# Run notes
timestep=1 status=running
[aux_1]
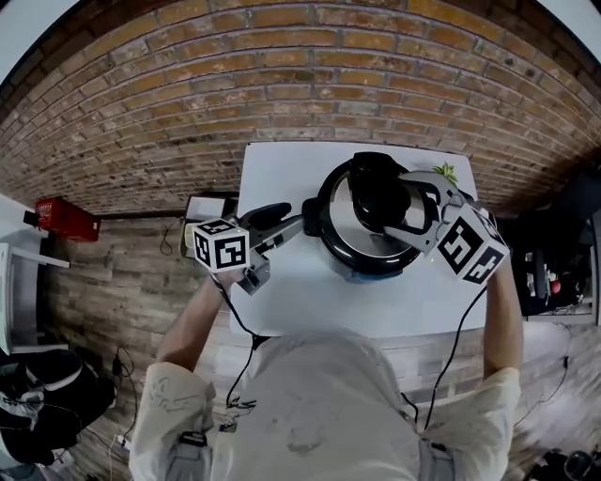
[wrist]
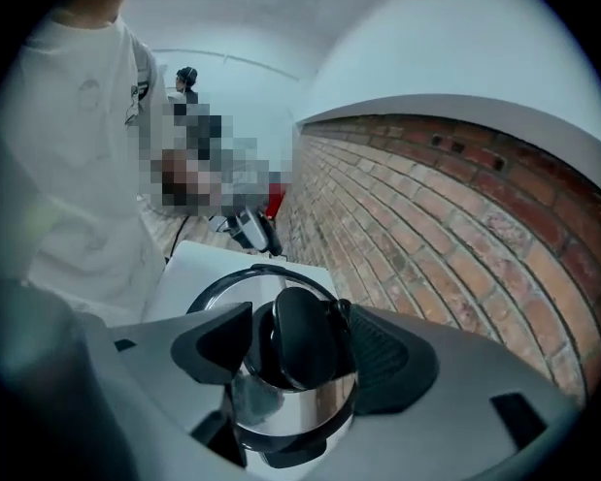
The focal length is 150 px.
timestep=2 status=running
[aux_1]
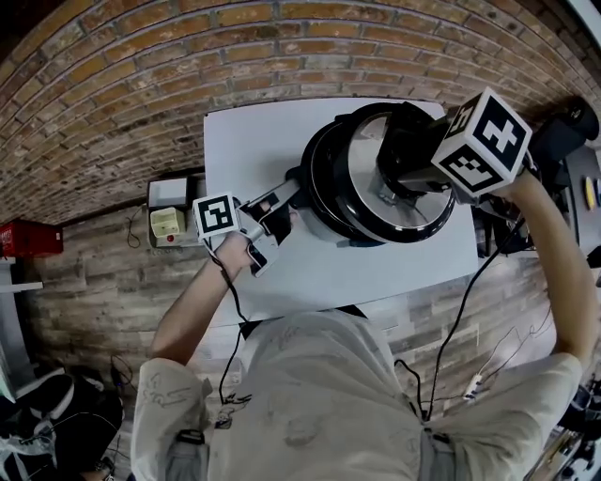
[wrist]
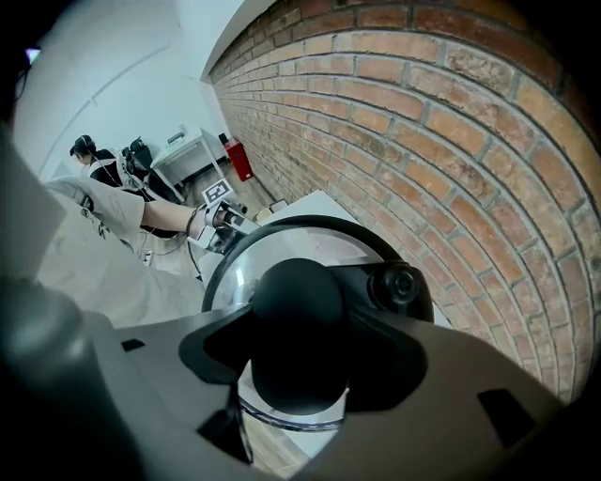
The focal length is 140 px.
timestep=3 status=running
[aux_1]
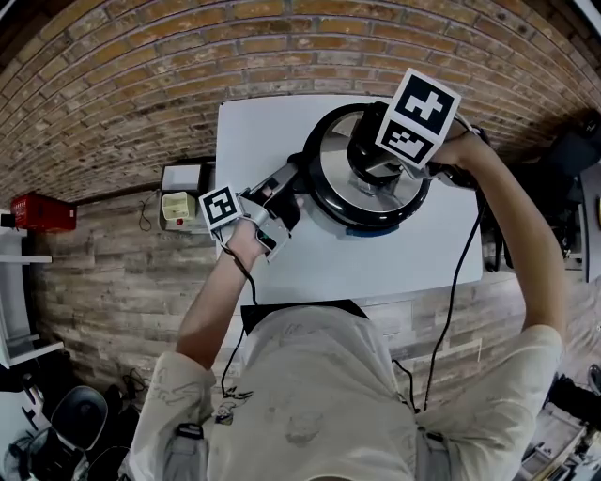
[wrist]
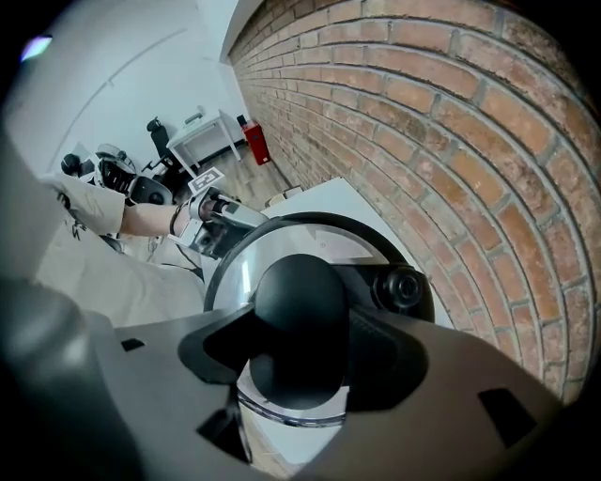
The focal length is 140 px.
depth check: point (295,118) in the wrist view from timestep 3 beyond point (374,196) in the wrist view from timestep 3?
Yes
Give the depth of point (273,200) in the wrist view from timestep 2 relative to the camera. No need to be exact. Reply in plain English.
The photo places point (273,200) in the wrist view from timestep 2 at a depth of 1.60 m.
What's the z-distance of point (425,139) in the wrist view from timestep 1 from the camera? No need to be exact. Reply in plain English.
The distance from the camera to point (425,139) in the wrist view from timestep 1 is 0.31 m.
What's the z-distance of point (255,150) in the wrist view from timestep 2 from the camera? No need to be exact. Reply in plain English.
Point (255,150) in the wrist view from timestep 2 has a depth from the camera of 1.16 m.
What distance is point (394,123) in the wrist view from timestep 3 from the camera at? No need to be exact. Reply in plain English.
Along the camera's viewing axis, point (394,123) in the wrist view from timestep 3 is 0.22 m out.
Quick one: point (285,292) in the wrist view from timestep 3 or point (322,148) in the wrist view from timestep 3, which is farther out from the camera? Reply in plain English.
As for point (322,148) in the wrist view from timestep 3 and point (285,292) in the wrist view from timestep 3, the farther away is point (322,148) in the wrist view from timestep 3.
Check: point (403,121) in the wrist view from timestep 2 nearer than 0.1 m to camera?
No
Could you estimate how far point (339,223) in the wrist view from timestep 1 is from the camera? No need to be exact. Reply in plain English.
The photo places point (339,223) in the wrist view from timestep 1 at a depth of 0.66 m.
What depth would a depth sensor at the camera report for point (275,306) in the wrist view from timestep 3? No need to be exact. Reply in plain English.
Seen from the camera, point (275,306) in the wrist view from timestep 3 lies at a depth of 0.09 m.
